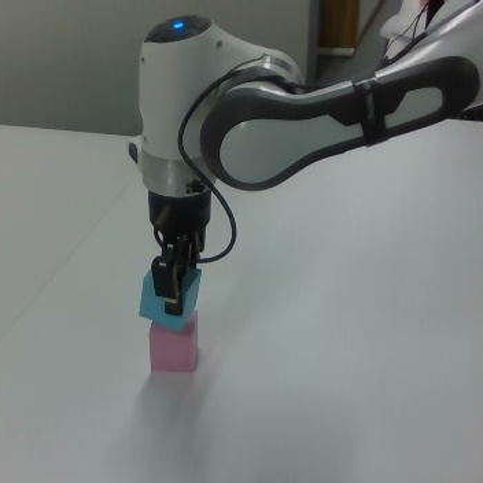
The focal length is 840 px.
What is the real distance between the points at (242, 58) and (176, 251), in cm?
23.8
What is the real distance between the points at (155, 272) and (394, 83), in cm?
34.9
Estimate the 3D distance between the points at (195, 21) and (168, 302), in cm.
34.0
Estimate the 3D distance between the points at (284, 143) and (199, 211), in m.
0.194
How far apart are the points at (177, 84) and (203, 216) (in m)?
0.173
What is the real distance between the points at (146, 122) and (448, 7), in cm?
32.1
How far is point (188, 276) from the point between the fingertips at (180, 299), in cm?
3.3
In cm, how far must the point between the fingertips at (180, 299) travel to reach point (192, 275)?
3.6
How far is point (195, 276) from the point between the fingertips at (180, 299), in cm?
3.7
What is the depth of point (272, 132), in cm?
78.9
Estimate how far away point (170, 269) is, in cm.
97.8
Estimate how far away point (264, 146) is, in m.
0.794
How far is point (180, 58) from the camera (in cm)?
84.6
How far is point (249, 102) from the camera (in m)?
0.790
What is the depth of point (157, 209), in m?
0.975
